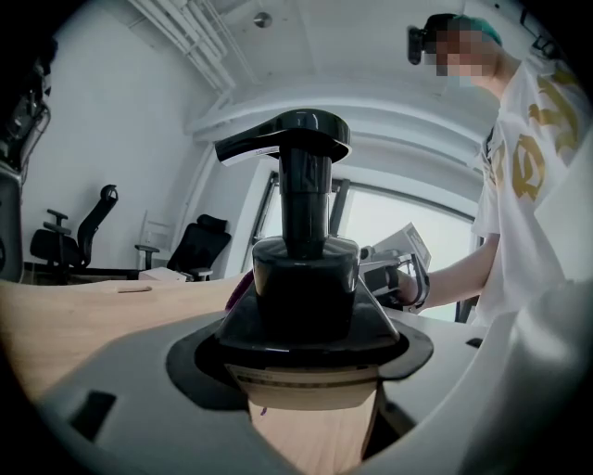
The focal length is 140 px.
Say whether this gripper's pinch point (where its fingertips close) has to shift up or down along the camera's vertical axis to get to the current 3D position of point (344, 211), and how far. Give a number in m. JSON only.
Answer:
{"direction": "up", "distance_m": 0.315}

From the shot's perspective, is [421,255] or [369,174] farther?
[369,174]

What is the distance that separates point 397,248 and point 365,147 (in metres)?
1.33

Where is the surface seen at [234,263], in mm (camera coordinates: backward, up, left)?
(-1417, -269, 720)

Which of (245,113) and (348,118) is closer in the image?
(348,118)

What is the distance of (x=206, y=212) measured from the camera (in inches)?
59.33

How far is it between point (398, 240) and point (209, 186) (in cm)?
195.4

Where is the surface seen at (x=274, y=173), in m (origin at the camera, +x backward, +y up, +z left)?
(-1.638, 0.800, 0.335)

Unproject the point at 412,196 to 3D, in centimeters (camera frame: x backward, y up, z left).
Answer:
(-121.4, 44.1, -116.5)

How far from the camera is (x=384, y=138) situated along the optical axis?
908 millimetres

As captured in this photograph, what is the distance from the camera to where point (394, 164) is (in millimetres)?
1008

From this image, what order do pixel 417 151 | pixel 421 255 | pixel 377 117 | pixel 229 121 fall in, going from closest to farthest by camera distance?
pixel 421 255 → pixel 377 117 → pixel 417 151 → pixel 229 121

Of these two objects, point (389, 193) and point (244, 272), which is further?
point (244, 272)

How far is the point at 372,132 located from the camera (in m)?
0.88

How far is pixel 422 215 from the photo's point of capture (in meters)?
1.19

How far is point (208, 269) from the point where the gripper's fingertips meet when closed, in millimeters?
1073

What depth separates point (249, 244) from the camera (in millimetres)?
1577

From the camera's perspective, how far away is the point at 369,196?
1.36m

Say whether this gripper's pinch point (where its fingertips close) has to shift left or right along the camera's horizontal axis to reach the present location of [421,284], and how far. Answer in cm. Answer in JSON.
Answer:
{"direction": "right", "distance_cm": 13.7}

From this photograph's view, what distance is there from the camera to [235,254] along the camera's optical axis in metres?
1.41

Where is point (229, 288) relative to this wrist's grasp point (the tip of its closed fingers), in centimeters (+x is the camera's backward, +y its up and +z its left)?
(-42.2, -16.1, 31.2)

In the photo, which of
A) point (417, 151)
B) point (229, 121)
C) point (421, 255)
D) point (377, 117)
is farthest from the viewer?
point (229, 121)

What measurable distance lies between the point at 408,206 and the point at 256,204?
65.20 inches

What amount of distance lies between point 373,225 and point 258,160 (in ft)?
4.63

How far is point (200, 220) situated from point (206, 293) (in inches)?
47.06

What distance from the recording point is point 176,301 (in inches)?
12.12

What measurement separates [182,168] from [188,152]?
23.3cm
